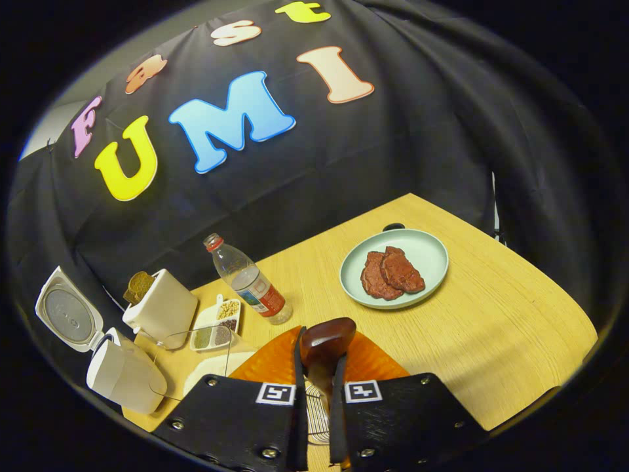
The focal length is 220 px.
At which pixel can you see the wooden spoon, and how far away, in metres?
(325, 339), 0.089 metres

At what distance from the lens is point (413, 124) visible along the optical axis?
545 mm

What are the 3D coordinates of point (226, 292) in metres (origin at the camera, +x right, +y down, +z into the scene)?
(-0.251, 0.180, 0.544)

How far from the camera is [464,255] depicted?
298 millimetres

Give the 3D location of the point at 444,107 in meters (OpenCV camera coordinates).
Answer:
(0.437, -0.499, 0.478)

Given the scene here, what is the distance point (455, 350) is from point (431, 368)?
39mm

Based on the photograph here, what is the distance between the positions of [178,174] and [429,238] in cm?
71.4

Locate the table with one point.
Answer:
(506, 328)

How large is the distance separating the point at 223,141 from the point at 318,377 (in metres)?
0.662

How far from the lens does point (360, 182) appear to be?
0.632 meters

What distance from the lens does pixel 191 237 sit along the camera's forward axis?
0.634 metres

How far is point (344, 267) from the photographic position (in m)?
0.389

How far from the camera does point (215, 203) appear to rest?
0.604m

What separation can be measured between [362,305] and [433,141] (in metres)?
0.614

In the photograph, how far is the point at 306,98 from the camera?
0.508 meters

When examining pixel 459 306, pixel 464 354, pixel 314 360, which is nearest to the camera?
pixel 314 360

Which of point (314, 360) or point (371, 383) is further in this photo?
point (314, 360)

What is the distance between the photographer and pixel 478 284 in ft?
0.780
